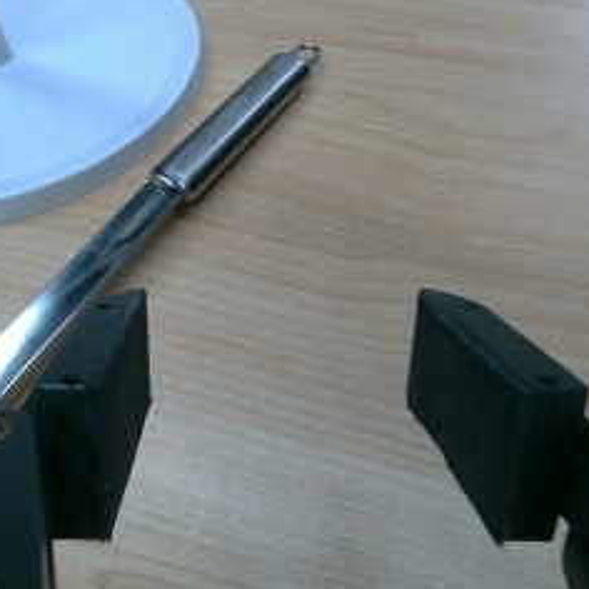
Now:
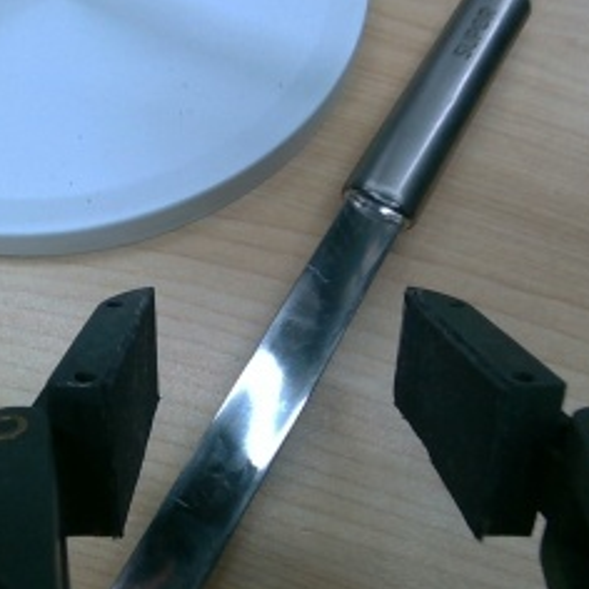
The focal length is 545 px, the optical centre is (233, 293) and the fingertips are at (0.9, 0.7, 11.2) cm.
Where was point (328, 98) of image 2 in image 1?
[155, 127]
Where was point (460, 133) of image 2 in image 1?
[245, 145]
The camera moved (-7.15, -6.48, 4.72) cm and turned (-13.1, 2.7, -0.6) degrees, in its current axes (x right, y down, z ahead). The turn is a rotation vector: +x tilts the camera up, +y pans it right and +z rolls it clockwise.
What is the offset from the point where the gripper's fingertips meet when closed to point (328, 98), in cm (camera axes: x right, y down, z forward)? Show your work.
Match in image 1: (155, 127)
Lens distortion: small
Without the rotation = (155, 127) rotated by (13.1, -2.7, 0.6) degrees = (121, -25)
Disparity in x = 121 - 328 = -207 px
Pixels from centre = 121 - 233 = -112 px
Depth = (focal length × move right - pixels from centre × move ahead) / disparity = (545 × (-7.15) - (-112) × 4.72) / (-207) = (-3896.75 - (-528.64)) / (-207) = -3368.11 / (-207) = 16.3 cm
Right of the camera = (x - centre x) × depth / focal length = (328 - 233) × 16.3 / 545 = 2.8 cm
Down from the camera = (y - centre y) × depth / focal length = (98 - 293) × 16.3 / 545 = -5.8 cm
Offset = (right, down, depth) - fingertips = (2.8, -5.8, 16.3) - (0.9, 0.7, 11.2) = (1.9, -6.5, 5.1) cm
Would the fingertips close on that exact spot? no
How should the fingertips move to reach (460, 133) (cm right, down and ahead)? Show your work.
Match in image 1: (245, 145)
Lens distortion: small
Without the rotation = (245, 145) rotated by (13.1, -2.7, 0.6) degrees = (222, 0)
Disparity in x = 222 - 460 = -238 px
Pixels from centre = 222 - 233 = -11 px
Depth = (focal length × move right - pixels from centre × move ahead) / disparity = (545 × (-7.15) - (-11) × 4.72) / (-238) = (-3896.75 - (-51.92)) / (-238) = -3844.83 / (-238) = 16.2 cm
Right of the camera = (x - centre x) × depth / focal length = (460 - 233) × 16.2 / 545 = 6.7 cm
Down from the camera = (y - centre y) × depth / focal length = (133 - 293) × 16.2 / 545 = -4.8 cm
Offset = (right, down, depth) - fingertips = (6.7, -4.8, 16.2) - (0.9, 0.7, 11.2) = (5.8, -5.5, 5.0) cm
Would the fingertips close on that exact spot? no
